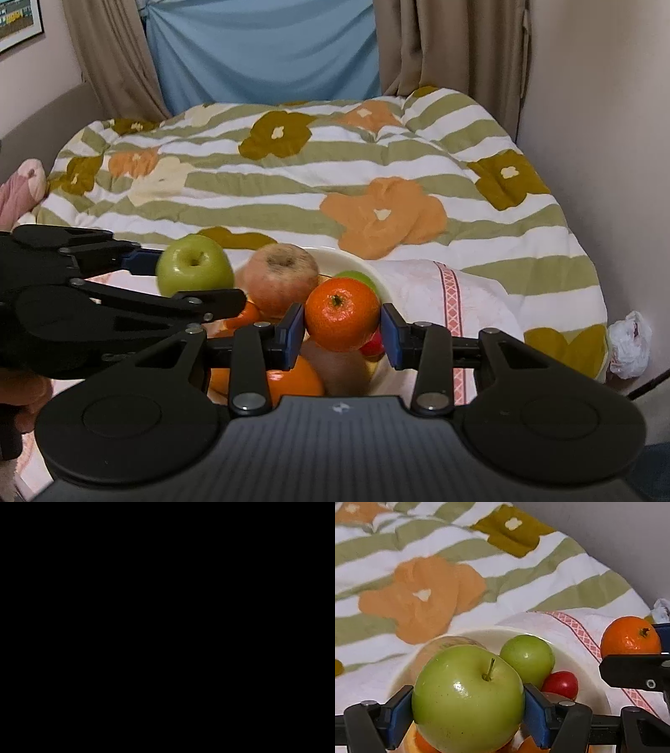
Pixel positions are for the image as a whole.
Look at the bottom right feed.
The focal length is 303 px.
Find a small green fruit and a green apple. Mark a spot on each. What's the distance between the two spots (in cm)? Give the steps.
Small green fruit: pixel (527, 659), depth ≈ 25.9 cm
Green apple: pixel (468, 700), depth ≈ 11.8 cm
Gap in the image plane ≈ 5.2 cm
Depth gap = 25.9 - 11.8 = 14.1 cm
Straight-line distance = √(gap in the image plane² + depth gap²) = √(5.2² + 14.1²) = 15.0 cm
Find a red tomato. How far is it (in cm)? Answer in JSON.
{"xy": [561, 684], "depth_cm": 25.7}
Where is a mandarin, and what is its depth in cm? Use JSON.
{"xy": [630, 636], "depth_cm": 14.8}
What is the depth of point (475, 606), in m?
0.65
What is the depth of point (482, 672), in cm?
12.9
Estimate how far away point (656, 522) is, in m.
0.72
